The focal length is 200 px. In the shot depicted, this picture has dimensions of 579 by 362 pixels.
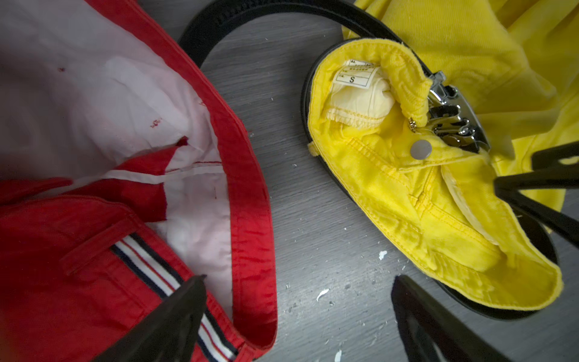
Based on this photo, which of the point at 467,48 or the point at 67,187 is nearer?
the point at 67,187

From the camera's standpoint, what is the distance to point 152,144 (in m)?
0.173

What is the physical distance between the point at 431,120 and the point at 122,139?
26.6 cm

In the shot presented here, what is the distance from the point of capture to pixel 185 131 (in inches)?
6.98

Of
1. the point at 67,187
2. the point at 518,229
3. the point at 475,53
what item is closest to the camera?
the point at 67,187

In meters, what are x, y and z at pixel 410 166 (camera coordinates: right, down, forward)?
(0.104, -0.006, 0.183)

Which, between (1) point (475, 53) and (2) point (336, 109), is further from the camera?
(1) point (475, 53)

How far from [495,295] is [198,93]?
1.069 ft

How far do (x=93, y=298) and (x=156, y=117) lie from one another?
0.136m

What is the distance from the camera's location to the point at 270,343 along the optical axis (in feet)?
0.533

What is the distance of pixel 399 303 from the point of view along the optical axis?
7.3 cm

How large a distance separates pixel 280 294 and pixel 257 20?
0.268 meters

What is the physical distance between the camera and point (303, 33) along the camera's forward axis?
22.5cm

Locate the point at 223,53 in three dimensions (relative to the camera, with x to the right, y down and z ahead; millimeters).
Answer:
(-74, -118, 210)

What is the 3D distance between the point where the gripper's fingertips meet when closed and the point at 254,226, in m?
0.103

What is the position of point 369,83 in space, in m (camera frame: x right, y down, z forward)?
(0.062, -0.072, 0.170)

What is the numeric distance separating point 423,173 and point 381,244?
0.271 ft

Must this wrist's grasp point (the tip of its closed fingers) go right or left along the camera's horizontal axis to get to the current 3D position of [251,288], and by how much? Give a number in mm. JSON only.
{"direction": "left", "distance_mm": 41}

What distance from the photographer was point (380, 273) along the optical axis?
0.216m

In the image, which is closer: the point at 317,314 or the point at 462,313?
the point at 317,314

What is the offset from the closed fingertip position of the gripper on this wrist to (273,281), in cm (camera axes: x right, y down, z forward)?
(-2.0, 4.4, 9.4)

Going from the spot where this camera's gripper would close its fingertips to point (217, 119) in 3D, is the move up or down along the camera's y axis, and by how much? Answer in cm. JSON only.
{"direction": "up", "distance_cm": 9.3}

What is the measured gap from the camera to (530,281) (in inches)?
7.54

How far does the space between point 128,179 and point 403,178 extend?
0.239m

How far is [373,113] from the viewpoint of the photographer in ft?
0.577

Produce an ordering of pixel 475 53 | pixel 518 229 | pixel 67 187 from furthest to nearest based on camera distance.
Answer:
1. pixel 475 53
2. pixel 518 229
3. pixel 67 187

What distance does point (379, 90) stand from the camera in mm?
171
